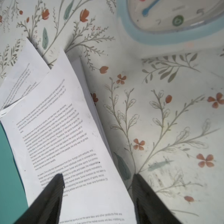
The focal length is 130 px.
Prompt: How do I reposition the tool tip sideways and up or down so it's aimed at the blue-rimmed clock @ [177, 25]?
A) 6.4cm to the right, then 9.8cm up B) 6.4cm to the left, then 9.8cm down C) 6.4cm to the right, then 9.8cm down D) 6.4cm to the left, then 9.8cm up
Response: A)

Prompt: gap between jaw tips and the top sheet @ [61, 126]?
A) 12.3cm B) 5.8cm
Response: A)

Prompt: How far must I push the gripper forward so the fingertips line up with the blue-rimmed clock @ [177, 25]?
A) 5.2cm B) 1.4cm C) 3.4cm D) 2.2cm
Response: A)

